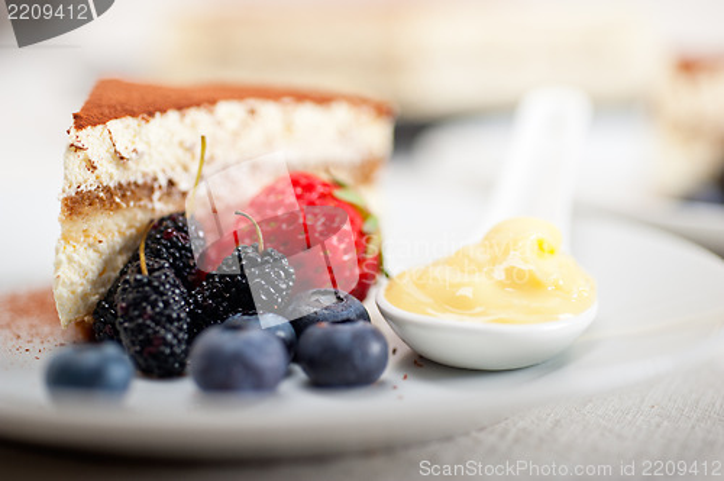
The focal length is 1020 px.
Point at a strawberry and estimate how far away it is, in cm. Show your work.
Location: (313, 232)
Edge pixels: (245, 209), (380, 257)
Apparent span = √((380 − 245)² + (257 − 209)²) = 143 px
Real span ≈ 2.8 cm
Depth = focal length × real span / apparent span = 1020 × 2.8 / 143 = 20.0 cm
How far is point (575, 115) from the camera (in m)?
0.26
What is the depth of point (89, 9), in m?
0.25
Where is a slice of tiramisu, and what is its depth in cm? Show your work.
Location: (164, 161)
Edge pixels: (60, 216), (384, 103)
Apparent span = √((384 − 60)² + (216 − 103)²) = 343 px
Real span ≈ 7.4 cm
Depth = focal length × real span / apparent span = 1020 × 7.4 / 343 = 22.0 cm
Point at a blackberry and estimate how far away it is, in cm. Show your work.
Location: (154, 319)
Edge pixels: (146, 260), (162, 375)
Apparent span = √((162 − 146)² + (375 − 260)²) = 116 px
Real span ≈ 2.0 cm
Depth = focal length × real span / apparent span = 1020 × 2.0 / 116 = 17.6 cm
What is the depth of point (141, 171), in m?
0.22
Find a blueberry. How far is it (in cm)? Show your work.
Location: (238, 360)
Edge pixels: (188, 358), (288, 361)
Apparent span = √((288 − 188)² + (361 − 358)²) = 100 px
Real span ≈ 1.6 cm
Depth = focal length × real span / apparent span = 1020 × 1.6 / 100 = 16.3 cm
